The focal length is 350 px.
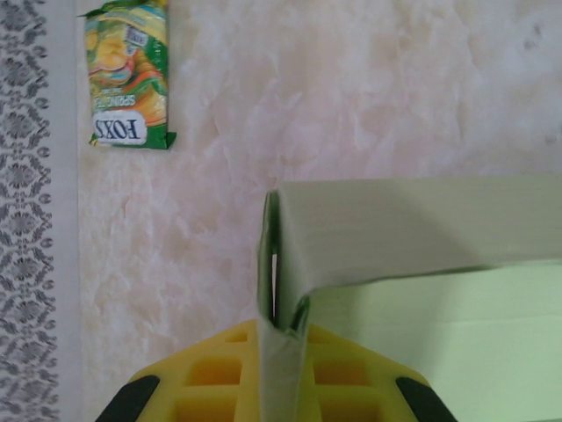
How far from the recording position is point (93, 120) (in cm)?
38.5

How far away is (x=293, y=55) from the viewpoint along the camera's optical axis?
0.866ft

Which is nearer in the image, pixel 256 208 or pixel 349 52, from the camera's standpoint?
pixel 349 52

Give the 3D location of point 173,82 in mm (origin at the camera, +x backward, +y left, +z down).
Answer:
(-344, 102, -131)

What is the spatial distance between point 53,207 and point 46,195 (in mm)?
19

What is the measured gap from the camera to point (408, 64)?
0.218 metres

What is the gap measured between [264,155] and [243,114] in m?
0.041

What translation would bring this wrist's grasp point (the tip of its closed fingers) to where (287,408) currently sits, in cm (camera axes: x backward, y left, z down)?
(3.9, -0.1, -0.3)

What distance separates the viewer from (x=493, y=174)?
0.651 feet

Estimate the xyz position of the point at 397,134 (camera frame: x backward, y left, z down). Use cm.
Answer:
(-22.7, -8.1, -5.3)

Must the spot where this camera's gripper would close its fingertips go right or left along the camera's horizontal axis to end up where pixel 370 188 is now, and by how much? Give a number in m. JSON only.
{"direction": "right", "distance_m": 0.020}

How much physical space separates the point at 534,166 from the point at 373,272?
7.57 inches

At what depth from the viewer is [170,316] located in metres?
0.388

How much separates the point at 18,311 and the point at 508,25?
0.576 meters

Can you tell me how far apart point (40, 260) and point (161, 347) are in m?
0.207

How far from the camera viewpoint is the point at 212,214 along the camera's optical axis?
0.332 meters

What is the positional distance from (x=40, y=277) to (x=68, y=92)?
0.246 m

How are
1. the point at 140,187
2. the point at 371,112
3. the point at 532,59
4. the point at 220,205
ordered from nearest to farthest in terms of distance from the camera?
the point at 532,59, the point at 371,112, the point at 220,205, the point at 140,187

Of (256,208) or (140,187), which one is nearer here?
(256,208)

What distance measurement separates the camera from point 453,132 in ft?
0.683

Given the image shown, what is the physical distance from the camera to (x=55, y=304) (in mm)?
480

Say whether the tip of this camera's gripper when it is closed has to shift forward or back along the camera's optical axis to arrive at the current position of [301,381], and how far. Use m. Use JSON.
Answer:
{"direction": "back", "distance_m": 0.032}

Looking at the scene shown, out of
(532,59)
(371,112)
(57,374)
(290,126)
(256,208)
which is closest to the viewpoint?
(532,59)

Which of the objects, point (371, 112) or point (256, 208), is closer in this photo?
point (371, 112)

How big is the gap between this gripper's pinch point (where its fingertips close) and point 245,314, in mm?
236

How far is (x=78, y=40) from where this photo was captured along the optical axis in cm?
43.5

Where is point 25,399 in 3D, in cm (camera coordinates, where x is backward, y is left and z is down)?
(-47.1, 34.3, 25.5)
